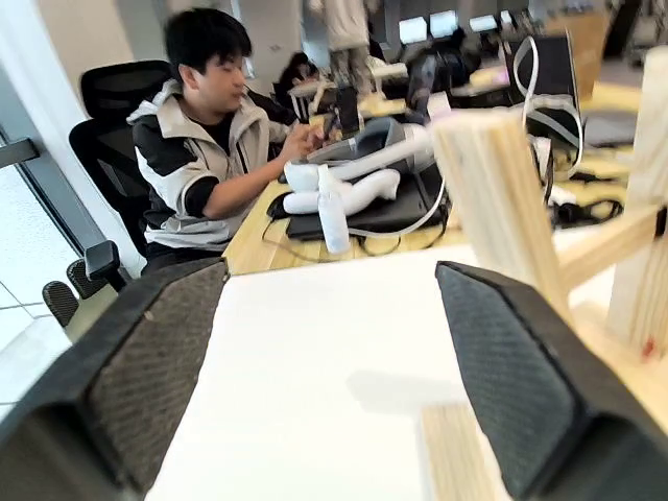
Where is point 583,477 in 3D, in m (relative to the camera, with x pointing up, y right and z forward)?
(-0.034, 0.039, 0.048)

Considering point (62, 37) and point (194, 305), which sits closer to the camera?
point (194, 305)

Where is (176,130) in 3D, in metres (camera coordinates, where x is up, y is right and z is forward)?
(0.327, -0.398, 0.815)

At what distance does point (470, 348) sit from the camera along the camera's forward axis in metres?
0.079

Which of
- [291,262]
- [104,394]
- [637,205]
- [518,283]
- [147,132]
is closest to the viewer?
[104,394]

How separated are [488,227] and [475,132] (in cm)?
5.0

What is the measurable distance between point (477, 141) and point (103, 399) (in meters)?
0.151

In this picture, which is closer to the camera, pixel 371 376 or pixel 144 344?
pixel 144 344

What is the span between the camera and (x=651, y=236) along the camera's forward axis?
0.202m

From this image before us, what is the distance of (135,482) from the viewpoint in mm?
57

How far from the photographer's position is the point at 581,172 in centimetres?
52.6

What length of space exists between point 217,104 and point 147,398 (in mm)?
956

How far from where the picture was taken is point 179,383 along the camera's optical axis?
0.233ft

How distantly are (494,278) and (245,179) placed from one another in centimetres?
87.1

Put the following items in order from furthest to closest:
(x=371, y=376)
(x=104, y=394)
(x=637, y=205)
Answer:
1. (x=371, y=376)
2. (x=637, y=205)
3. (x=104, y=394)

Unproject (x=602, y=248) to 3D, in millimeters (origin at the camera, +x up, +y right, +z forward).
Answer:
(6, 158, 184)

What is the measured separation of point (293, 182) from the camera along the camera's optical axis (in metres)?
0.598

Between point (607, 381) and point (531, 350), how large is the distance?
0.011 m

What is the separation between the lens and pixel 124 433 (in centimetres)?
5.4

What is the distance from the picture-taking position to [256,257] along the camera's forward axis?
55.9 cm

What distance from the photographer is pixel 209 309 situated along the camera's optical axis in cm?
8.8

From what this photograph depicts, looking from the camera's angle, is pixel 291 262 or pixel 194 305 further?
pixel 291 262

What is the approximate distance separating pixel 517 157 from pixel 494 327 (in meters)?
0.100
